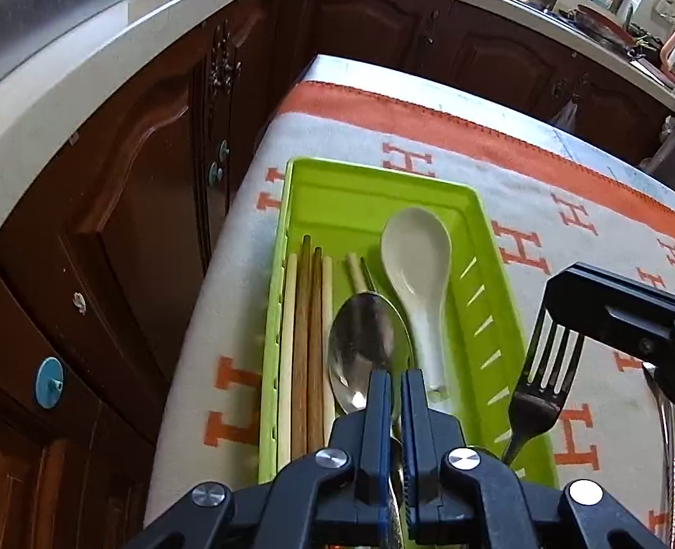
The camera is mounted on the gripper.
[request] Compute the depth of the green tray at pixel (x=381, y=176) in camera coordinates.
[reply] Approximately 227 millimetres.
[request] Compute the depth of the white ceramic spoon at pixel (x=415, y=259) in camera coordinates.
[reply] Approximately 222 millimetres.
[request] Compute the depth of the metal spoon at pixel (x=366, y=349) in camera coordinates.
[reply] Approximately 166 millimetres.
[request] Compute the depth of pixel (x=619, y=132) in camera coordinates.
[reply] Approximately 856 millimetres.
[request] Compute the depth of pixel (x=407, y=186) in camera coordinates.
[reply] Approximately 231 millimetres.
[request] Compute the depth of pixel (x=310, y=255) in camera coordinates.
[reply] Approximately 227 millimetres.
